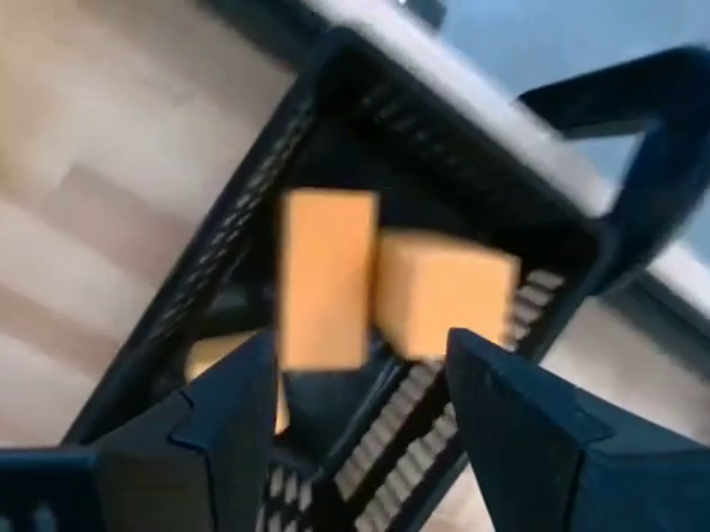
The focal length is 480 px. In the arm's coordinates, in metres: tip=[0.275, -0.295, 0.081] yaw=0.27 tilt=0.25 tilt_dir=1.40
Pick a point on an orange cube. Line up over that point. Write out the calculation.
Orange cube: at (445, 296)
Spot straight below the gripper: (336, 300)
Error right in the image ≈ 0.029 m
Error up in the image ≈ 0.007 m
Image right, in the arm's axes = (cos(yaw), sin(yaw)) = (cos(0.27), sin(0.27)) = (0.964, 0.267)
Image up, in the arm's axes = (-sin(yaw), cos(yaw)) = (-0.267, 0.964)
Move = error right × image right + error up × image up = 0.029 × (0.964, 0.267) + 0.007 × (-0.267, 0.964) = (0.026, 0.014) m
New position = tip + move = (0.275, -0.295) + (0.026, 0.014) = (0.301, -0.281) m
Distance to move = √(0.026² + 0.014²) = 0.030 m
Lined up already (within 0.02 m)? 0.030 ≥ 0.02, so no
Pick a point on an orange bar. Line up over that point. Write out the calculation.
Orange bar: at (329, 278)
Spot straight below the gripper: (336, 300)
Error right in the image ≈ -0.002 m
Error up in the image ≈ 0.008 m
Image right, in the arm's axes = (cos(yaw), sin(yaw)) = (cos(0.27), sin(0.27)) = (0.964, 0.267)
Image up, in the arm's axes = (-sin(yaw), cos(yaw)) = (-0.267, 0.964)
Move = error right × image right + error up × image up = -0.002 × (0.964, 0.267) + 0.008 × (-0.267, 0.964) = (-0.004, 0.007) m
New position = tip + move = (0.275, -0.295) + (-0.004, 0.007) = (0.271, -0.288) m
Distance to move = √((-0.004)² + 0.007²) = 0.008 m
Lined up already (within 0.02 m)? 0.008 < 0.02, so yes
